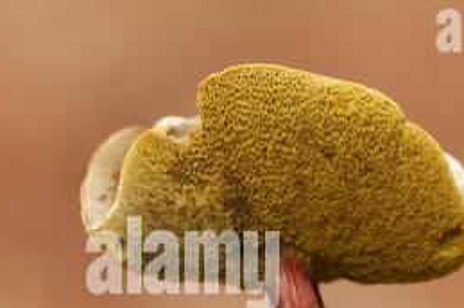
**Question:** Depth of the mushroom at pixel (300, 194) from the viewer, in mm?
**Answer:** 169 mm

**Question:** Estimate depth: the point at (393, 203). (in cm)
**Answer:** 17.1 cm

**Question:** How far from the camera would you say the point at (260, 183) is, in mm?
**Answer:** 167 mm

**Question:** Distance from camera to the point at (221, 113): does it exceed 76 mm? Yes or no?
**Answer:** yes

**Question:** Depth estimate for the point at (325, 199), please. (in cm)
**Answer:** 16.9 cm

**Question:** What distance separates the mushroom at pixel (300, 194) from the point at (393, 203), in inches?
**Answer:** 0.6 in

